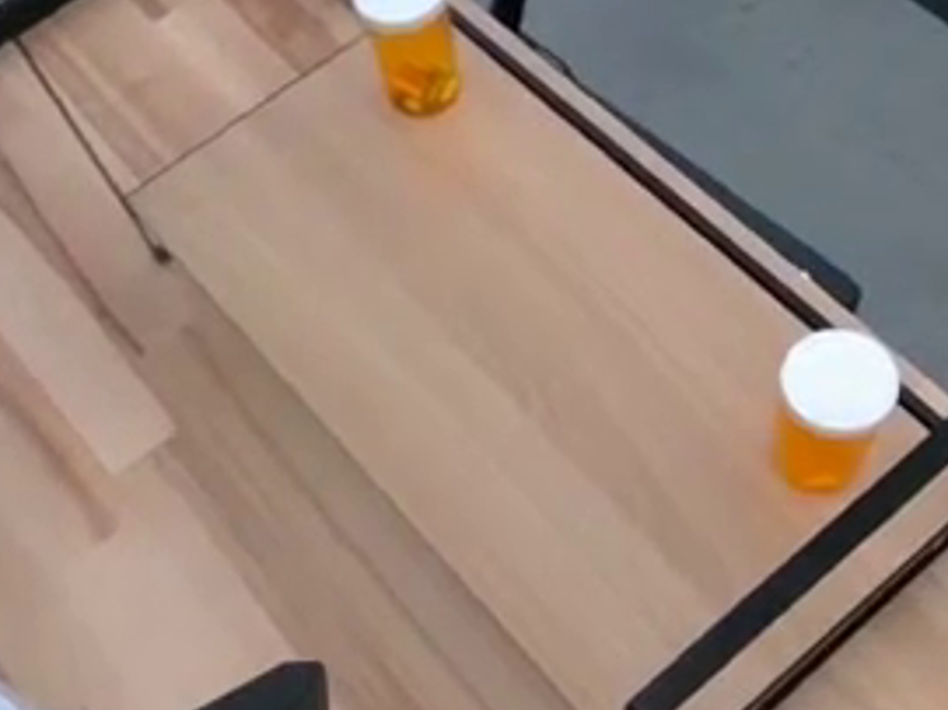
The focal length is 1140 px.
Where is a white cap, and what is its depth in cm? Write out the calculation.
Location: (837, 368)
Edge pixels: (781, 382), (900, 382)
Span in the image = 900 − 781 = 119 px
Real span ≈ 4.5 cm
Depth = focal length × real span / span in the image = 1140 × 4.5 / 119 = 43.1 cm
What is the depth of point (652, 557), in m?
0.485
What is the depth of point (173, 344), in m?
0.602
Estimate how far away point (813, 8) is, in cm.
177.3
